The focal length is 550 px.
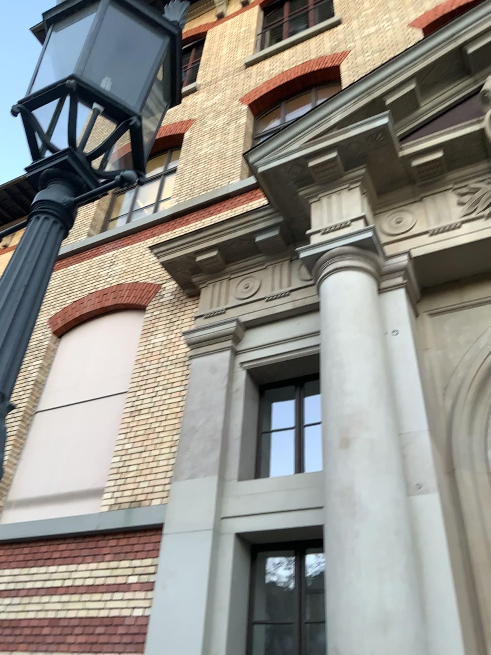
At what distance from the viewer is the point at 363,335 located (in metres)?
4.49

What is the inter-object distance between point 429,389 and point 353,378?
1030 millimetres

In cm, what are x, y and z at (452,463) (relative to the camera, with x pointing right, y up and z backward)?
(164, -112, -431)

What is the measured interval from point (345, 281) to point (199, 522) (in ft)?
8.28

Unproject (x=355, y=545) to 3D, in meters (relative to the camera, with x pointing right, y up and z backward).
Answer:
(0.70, -1.41, -3.43)

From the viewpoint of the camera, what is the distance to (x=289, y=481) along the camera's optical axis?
484 cm

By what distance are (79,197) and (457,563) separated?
11.9ft

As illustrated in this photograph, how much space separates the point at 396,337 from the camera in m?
4.66

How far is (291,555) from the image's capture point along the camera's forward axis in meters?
4.75

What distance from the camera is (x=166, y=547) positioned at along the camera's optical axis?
4.79 metres

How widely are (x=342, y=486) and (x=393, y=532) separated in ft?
1.40

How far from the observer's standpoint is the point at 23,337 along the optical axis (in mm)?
1336

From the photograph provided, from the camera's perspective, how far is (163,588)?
4590 mm

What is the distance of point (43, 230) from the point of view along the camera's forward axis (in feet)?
5.01

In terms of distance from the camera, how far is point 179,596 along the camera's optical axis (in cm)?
453

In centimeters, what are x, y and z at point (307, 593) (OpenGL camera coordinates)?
(52, -229, -459)
